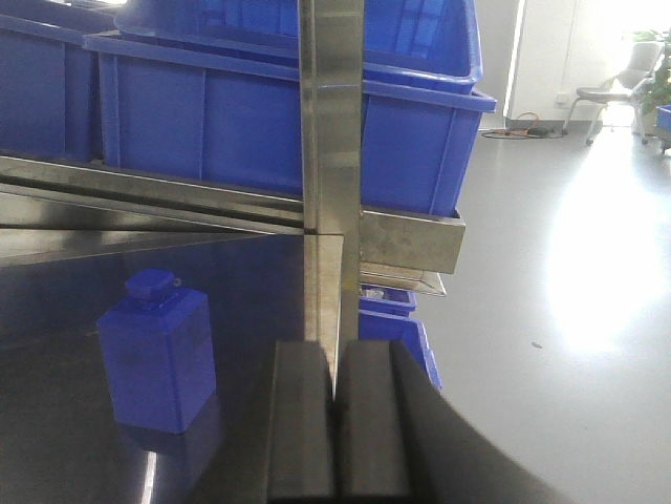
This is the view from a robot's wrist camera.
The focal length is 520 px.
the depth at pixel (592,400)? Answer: I'd estimate 1.429 m.
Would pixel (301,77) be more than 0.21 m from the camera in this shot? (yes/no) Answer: Yes.
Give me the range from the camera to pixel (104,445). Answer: Approximately 0.293 m.
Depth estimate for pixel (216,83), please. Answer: Estimated at 0.582 m.
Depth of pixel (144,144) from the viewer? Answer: Pixel (144,144) sits about 0.615 m away.
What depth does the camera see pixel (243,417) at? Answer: The depth is 0.090 m.
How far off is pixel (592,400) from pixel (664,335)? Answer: Close to 0.501 m.
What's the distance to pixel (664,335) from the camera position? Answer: That's 1.725 m.
